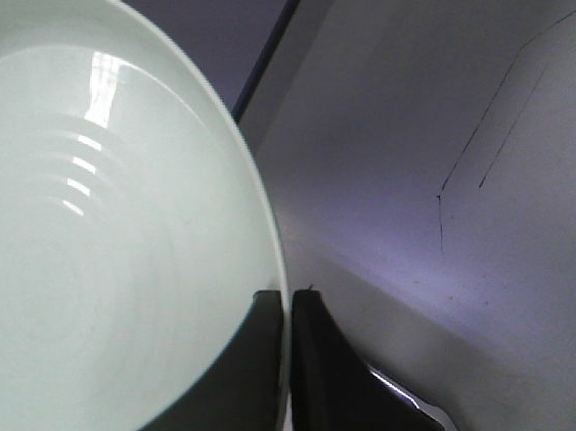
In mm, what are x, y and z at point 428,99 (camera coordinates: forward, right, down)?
(1041, 290, -241)

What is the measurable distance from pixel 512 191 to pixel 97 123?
0.934 meters

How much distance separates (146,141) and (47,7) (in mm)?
46

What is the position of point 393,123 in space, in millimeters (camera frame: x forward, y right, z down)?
(1067, 223, -197)

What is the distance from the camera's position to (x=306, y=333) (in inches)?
3.73

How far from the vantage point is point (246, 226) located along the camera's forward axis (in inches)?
5.29

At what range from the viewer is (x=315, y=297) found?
11.0 cm

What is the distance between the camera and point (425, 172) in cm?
103.3

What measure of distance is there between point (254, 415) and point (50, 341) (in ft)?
0.373

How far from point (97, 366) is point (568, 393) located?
3.219ft

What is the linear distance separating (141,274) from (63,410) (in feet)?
0.160

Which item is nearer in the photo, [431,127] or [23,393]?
[23,393]

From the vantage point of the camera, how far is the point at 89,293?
0.155 m

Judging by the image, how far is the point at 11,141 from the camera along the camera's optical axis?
16.2 centimetres

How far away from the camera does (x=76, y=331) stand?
0.157 meters

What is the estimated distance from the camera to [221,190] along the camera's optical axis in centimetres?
14.0

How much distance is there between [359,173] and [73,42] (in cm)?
94.1

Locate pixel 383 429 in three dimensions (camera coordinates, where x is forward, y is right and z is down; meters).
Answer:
(0.066, 0.012, 0.027)

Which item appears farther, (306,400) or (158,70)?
(158,70)

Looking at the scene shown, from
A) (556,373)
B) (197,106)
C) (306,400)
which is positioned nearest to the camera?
(306,400)

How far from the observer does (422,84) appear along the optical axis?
104.8 cm

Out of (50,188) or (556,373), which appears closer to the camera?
(50,188)

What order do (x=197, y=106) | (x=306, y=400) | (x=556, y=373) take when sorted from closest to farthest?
(x=306, y=400) → (x=197, y=106) → (x=556, y=373)
